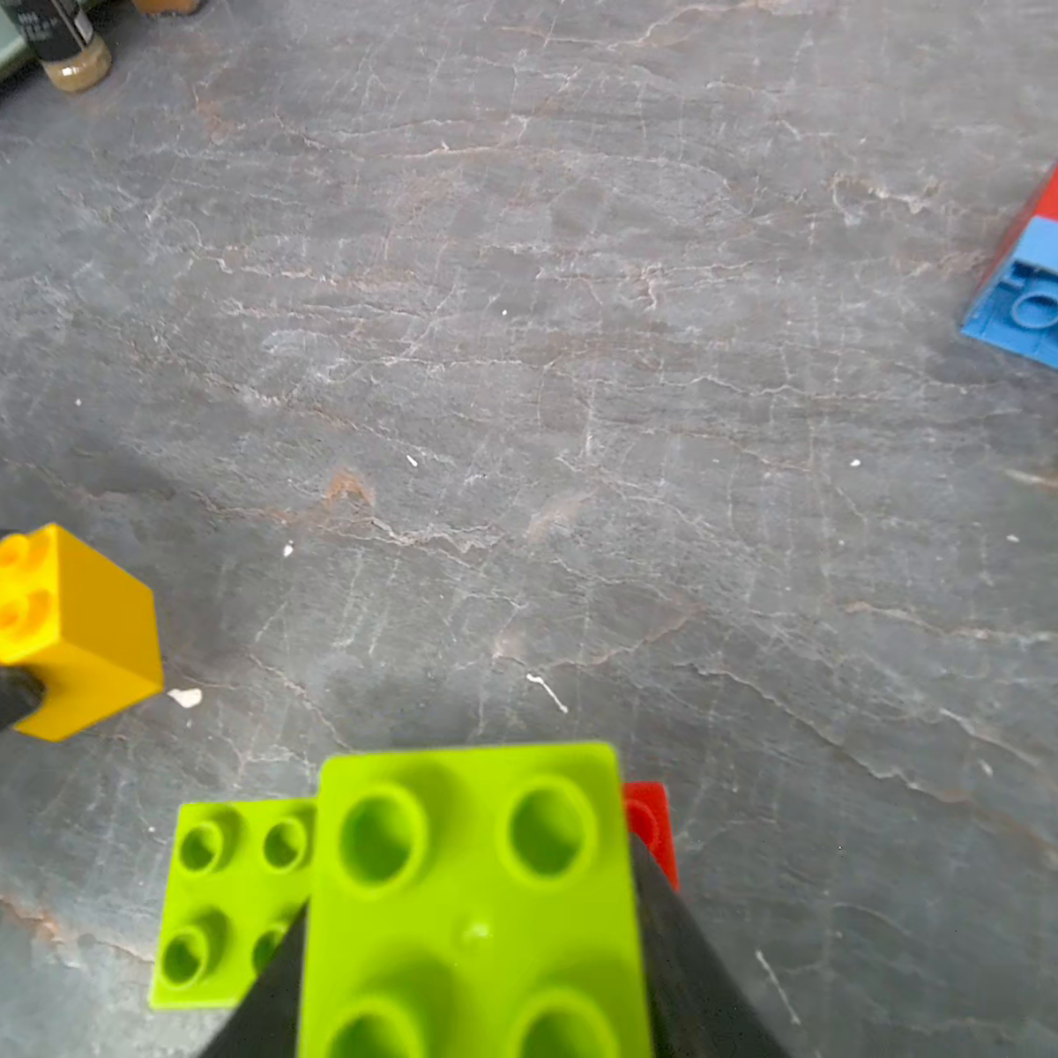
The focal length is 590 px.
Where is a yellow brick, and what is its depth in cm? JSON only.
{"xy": [40, 607], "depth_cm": 13.5}
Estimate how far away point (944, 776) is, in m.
0.156
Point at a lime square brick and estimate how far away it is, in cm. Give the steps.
Pixel: (474, 945)
Endpoints: (312, 900), (634, 900)
Apparent size = 634 - 312 = 322 px
Actual size ≈ 3.5 cm
Distance = focal length · actual size / apparent size = 590 · 3.5 / 322 = 6.4 cm
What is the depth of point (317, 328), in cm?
25.0
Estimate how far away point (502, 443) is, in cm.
21.5
